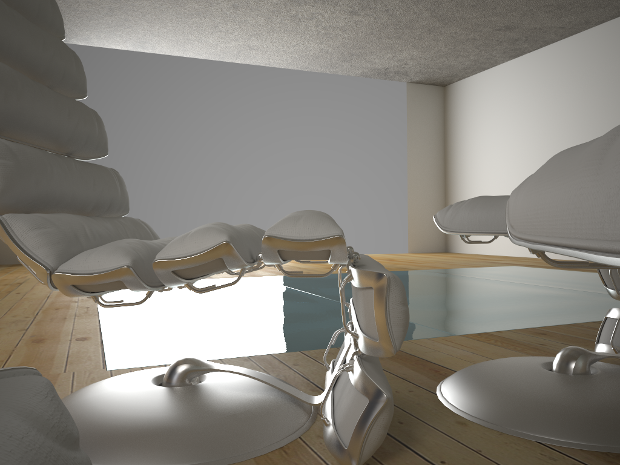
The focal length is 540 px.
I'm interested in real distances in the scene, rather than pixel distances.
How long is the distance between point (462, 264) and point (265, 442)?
15.1 ft

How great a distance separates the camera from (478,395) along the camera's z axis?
3.49ft

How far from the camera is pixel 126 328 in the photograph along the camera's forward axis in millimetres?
1979

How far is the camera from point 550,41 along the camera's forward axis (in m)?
6.03

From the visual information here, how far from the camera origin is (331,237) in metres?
0.78

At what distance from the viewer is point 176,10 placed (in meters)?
5.12

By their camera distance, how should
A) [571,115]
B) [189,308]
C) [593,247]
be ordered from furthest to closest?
1. [571,115]
2. [189,308]
3. [593,247]

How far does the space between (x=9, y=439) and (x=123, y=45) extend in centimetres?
655

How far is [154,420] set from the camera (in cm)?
89

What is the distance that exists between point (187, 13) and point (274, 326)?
409cm

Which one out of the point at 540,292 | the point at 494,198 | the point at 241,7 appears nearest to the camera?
the point at 494,198

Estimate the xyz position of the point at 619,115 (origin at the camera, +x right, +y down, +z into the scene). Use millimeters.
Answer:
(3075, -1005, 5338)

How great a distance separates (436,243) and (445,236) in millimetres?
192

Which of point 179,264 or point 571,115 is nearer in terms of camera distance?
point 179,264

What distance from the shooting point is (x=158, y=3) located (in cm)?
495

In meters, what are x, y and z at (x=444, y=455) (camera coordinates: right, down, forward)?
(0.22, 0.38, 0.86)

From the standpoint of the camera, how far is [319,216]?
2.72 ft

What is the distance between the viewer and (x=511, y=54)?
649cm

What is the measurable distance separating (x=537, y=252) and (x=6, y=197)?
2.52 feet

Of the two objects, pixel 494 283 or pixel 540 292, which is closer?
pixel 540 292

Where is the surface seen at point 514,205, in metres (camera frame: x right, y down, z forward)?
(0.21, -0.01, 0.56)

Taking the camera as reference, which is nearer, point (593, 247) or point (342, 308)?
point (593, 247)

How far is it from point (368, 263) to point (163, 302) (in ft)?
6.28
